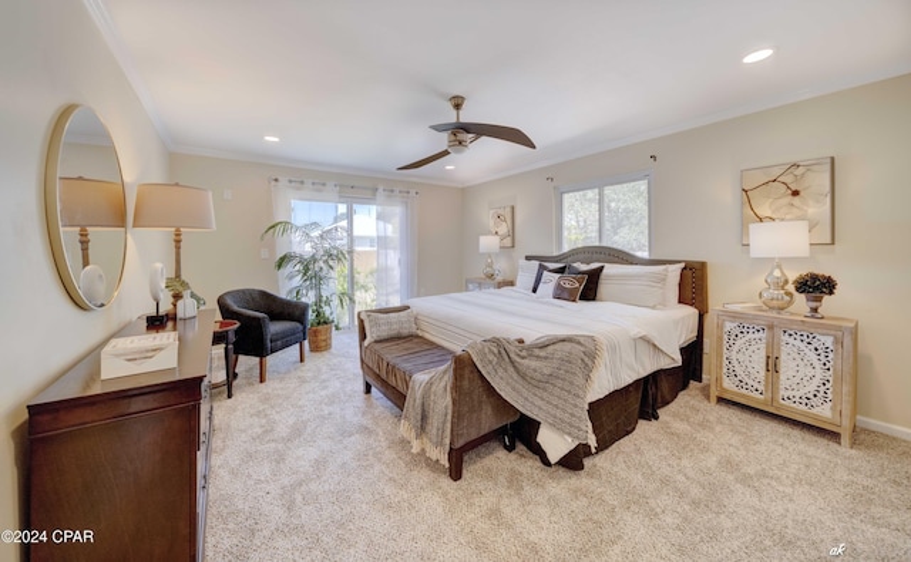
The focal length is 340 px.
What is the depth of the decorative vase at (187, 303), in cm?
223.7
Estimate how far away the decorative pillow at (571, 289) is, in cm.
343.8
